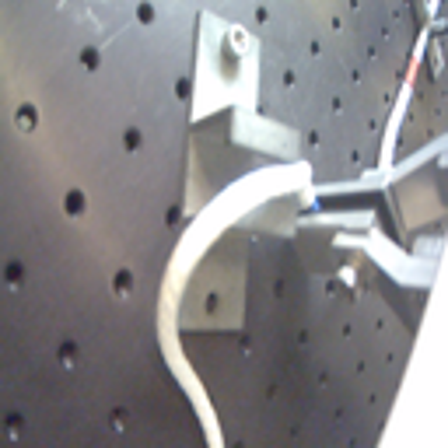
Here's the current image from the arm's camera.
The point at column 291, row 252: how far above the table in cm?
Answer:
0.0 cm
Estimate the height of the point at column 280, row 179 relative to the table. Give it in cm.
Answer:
3.6 cm
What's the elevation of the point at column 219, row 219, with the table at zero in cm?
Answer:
2.9 cm
